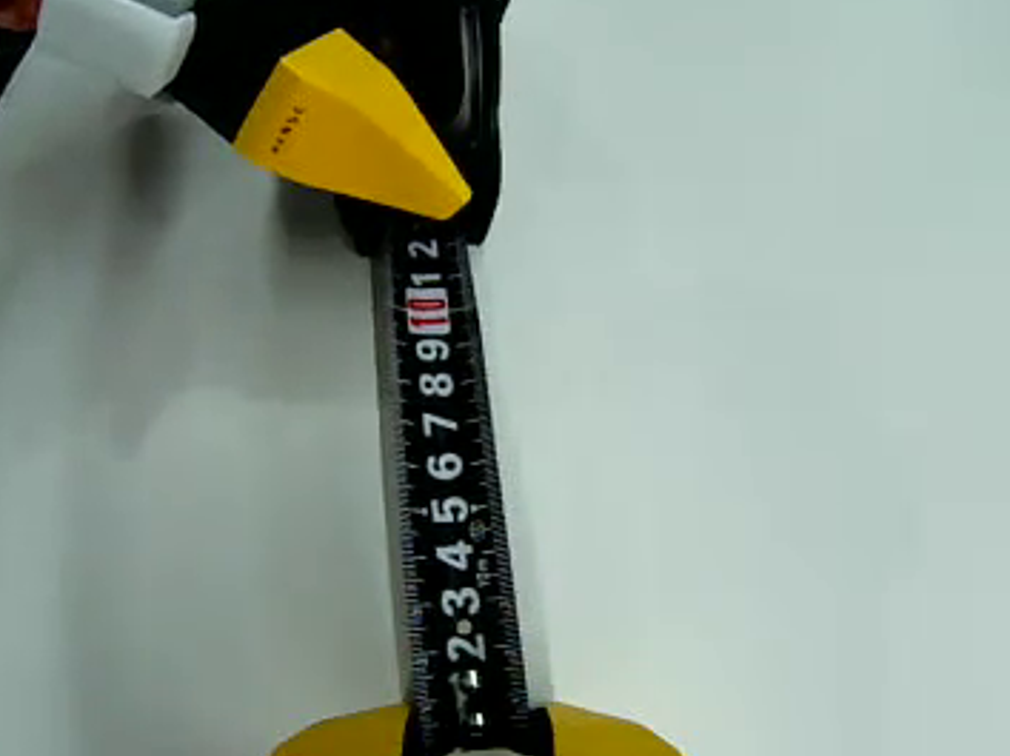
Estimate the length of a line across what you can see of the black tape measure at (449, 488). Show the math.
Physical size ≈ 2.1 cm
Edges: (392, 494), (497, 484)
Apparent size = sqrt((497 - 392)^2 + (494 - 484)^2) = 105 px
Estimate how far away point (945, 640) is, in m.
0.133
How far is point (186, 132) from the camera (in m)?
0.196
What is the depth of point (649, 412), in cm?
15.7
